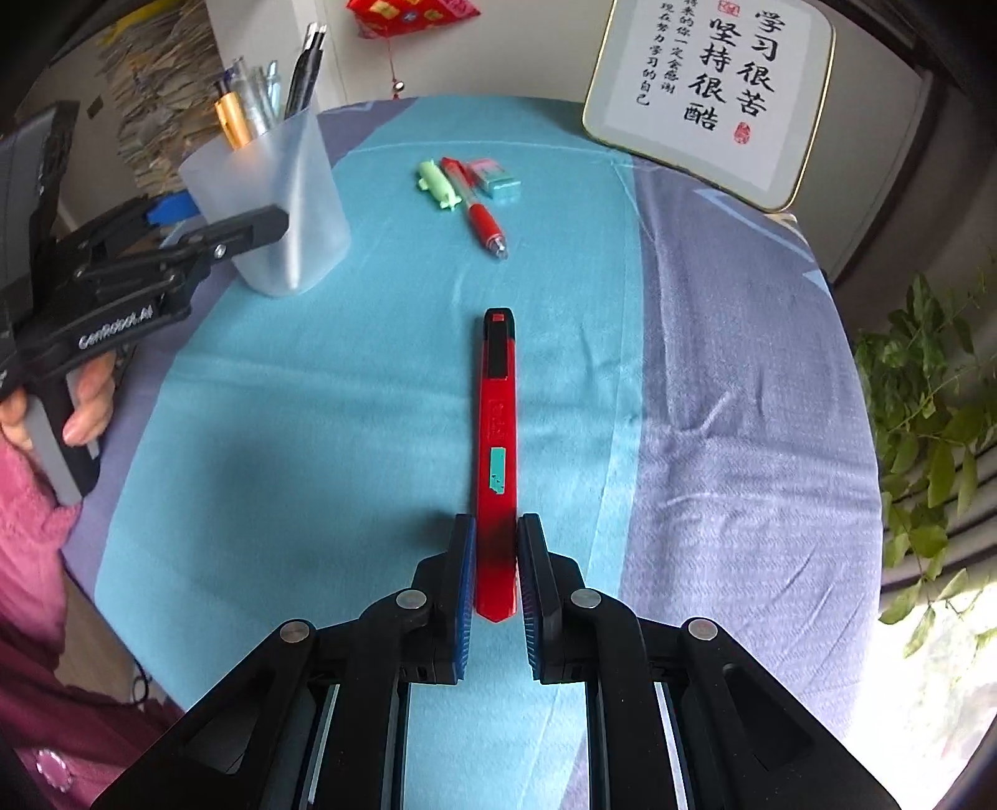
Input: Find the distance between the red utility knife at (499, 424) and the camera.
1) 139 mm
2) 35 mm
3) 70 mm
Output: 1
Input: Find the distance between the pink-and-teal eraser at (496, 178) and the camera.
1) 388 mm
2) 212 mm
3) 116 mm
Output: 2
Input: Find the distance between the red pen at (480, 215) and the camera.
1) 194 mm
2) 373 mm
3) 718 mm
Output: 1
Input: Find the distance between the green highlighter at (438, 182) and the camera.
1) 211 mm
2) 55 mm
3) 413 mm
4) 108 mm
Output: 1
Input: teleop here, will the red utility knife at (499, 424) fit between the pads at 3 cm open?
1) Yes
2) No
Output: 1
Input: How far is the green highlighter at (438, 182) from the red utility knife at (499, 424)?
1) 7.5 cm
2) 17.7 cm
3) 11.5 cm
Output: 2
